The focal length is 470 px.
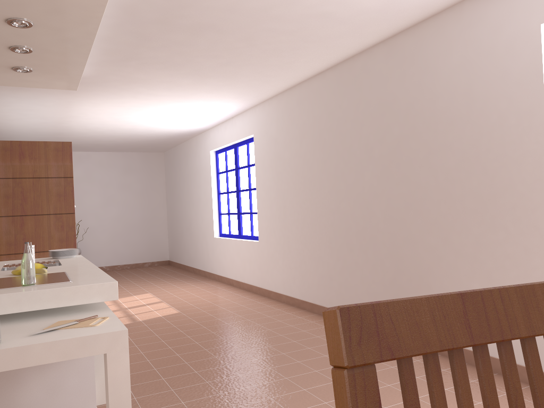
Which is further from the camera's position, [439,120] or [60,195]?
[60,195]

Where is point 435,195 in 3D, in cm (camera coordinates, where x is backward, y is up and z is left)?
(-349, 7, -122)

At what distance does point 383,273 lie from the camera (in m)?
4.06

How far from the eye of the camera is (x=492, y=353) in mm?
3118

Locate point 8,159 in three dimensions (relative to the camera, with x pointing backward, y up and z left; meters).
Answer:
(-4.97, 0.47, 2.78)

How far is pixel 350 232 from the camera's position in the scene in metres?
4.46

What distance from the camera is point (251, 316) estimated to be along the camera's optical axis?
5057 mm

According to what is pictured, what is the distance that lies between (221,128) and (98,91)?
2477 millimetres

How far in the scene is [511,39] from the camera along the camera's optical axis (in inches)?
114

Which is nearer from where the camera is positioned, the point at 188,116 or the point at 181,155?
the point at 188,116

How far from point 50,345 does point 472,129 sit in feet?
9.20

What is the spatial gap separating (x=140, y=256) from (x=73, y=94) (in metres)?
5.60

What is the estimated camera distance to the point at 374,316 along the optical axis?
45 centimetres

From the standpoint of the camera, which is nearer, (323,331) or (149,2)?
(149,2)

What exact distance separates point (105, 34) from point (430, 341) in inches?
142

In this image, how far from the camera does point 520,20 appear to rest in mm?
2842

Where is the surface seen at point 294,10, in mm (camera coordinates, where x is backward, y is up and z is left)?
(-3227, 1326, -155)

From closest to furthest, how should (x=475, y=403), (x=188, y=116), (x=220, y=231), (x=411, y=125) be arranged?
(x=475, y=403) → (x=411, y=125) → (x=188, y=116) → (x=220, y=231)

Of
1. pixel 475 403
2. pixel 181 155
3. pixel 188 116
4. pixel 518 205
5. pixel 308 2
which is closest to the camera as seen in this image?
pixel 475 403

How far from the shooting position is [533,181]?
2.82 meters

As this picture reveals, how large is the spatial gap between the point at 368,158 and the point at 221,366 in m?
2.13

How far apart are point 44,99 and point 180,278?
3921mm

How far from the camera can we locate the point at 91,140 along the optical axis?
8.33 m
